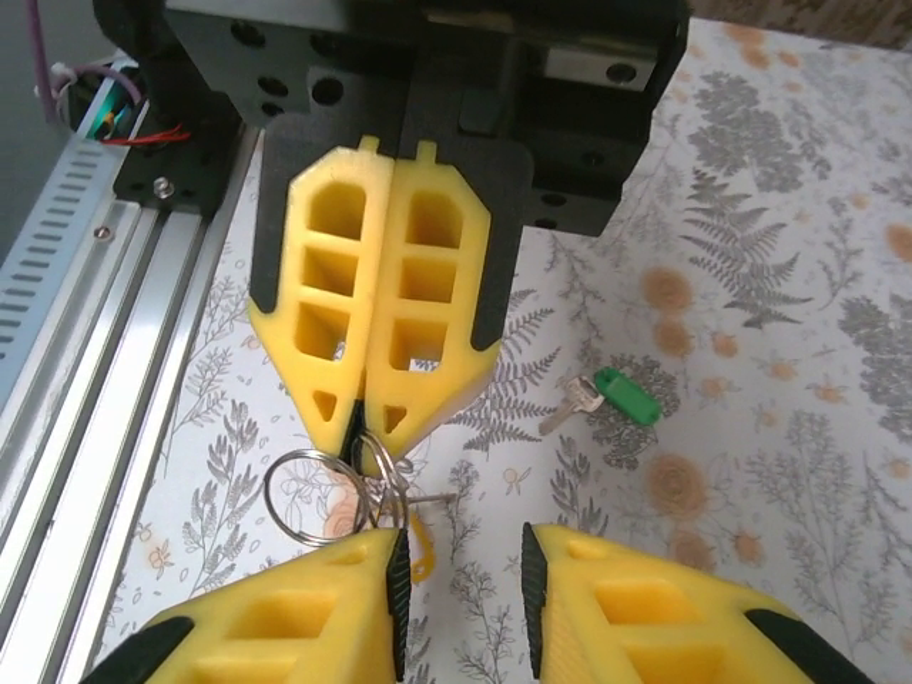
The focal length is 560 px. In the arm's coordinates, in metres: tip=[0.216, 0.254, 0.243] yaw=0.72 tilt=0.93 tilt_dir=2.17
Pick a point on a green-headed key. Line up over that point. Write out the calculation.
Green-headed key: pixel (610, 395)
Spot straight below the gripper: (395, 607)
Gap right in the image ~ 0.135 m
Gap up in the image ~ 0.125 m
Image right, in the arm's axes = (cos(yaw), sin(yaw)) = (cos(0.72), sin(0.72)) = (0.752, 0.659)
Image up, in the arm's axes = (-sin(yaw), cos(yaw)) = (-0.659, 0.752)
Move = gap right * image right + gap up * image up = 0.135 * (0.752, 0.659) + 0.125 * (-0.659, 0.752) = (0.019, 0.183) m
Target = tip + move = (0.216, 0.254) + (0.019, 0.183) = (0.235, 0.437) m
Distance to move = sqrt(0.019**2 + 0.183**2) = 0.184 m
Lined up before the move (within 0.02 m)? 0.184 >= 0.02, so no
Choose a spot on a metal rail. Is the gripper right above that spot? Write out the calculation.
Metal rail: pixel (100, 342)
Spot straight below the gripper: (395, 607)
Gap right in the image ~ -0.188 m
Gap up in the image ~ 0.149 m
Image right, in the arm's axes = (cos(yaw), sin(yaw)) = (cos(0.72), sin(0.72)) = (0.752, 0.659)
Image up, in the arm's axes = (-sin(yaw), cos(yaw)) = (-0.659, 0.752)
Move = gap right * image right + gap up * image up = -0.188 * (0.752, 0.659) + 0.149 * (-0.659, 0.752) = (-0.240, -0.012) m
Target = tip + move = (0.216, 0.254) + (-0.240, -0.012) = (-0.024, 0.242) m
Distance to move = sqrt((-0.240)**2 + (-0.012)**2) = 0.240 m
Lined up (within 0.02 m)? 0.240 >= 0.02, so no
